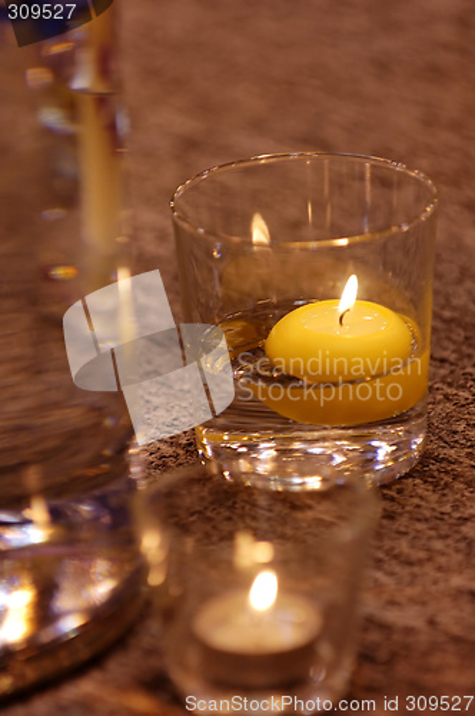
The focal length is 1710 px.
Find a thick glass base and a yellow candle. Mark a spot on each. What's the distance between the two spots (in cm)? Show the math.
Thick glass base: at (314, 451), depth ≈ 53.0 cm
Yellow candle: at (345, 363), depth ≈ 52.4 cm
Offset in the image plane ≈ 2.9 cm
Depth offset = 53.0 - 52.4 = 0.6 cm
Straight-line distance = √(offset in the image plane² + depth offset²) = √(2.9² + 0.6²) = 3.0 cm
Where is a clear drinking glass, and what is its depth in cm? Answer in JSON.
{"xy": [321, 342], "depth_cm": 52.6}
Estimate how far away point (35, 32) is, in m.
0.49
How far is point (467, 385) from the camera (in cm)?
60.1
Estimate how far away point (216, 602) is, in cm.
44.1
